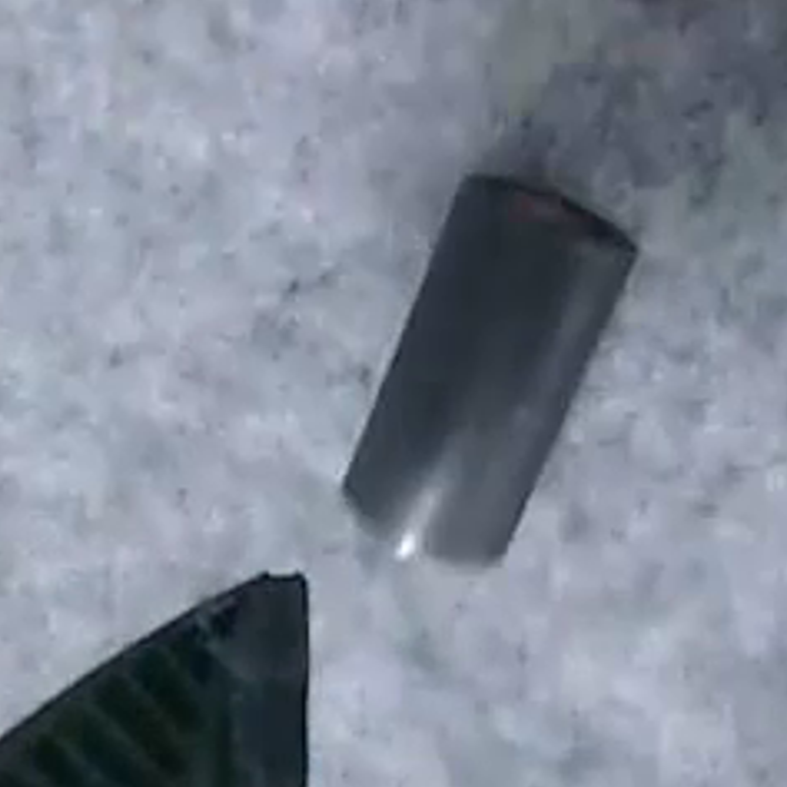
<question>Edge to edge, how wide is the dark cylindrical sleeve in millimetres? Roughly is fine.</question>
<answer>Around 18 mm across.</answer>
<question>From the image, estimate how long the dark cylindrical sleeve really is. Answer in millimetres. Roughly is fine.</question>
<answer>Roughly 38 mm.</answer>
